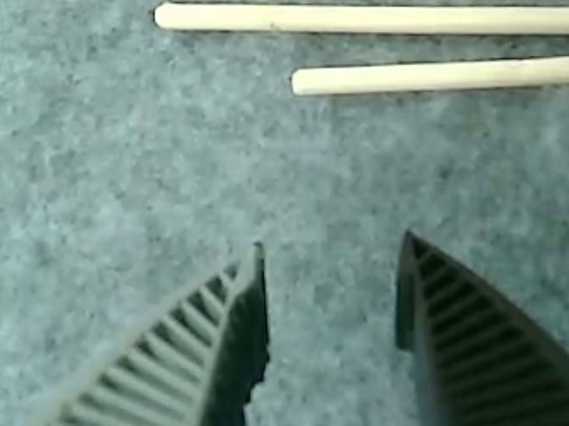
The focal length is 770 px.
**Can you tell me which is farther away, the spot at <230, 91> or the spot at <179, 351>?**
the spot at <230, 91>

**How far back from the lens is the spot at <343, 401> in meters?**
roughly 0.156m

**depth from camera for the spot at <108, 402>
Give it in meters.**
roughly 0.096m

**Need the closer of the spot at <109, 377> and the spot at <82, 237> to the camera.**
the spot at <109, 377>

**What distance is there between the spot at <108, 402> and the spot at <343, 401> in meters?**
roughly 0.070m

